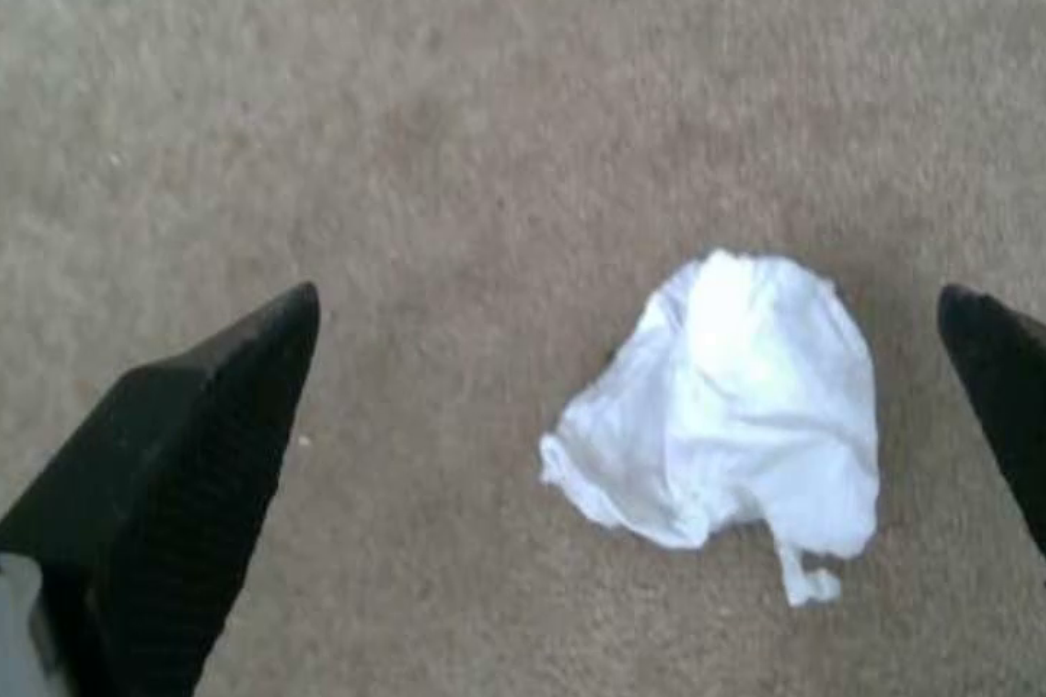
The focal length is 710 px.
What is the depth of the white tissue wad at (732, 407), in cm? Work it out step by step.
Actual span ≈ 8.4 cm
Opposite edges: (612, 357), (878, 469)
Span in pixels = √((878 − 612)² + (469 − 357)²) = 289 px
Depth = focal length × actual span ÷ span in pixels = 710 × 8.4 ÷ 289 = 20.6 cm
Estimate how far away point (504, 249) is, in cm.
25.4
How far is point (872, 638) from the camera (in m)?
0.218
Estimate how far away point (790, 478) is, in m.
0.205
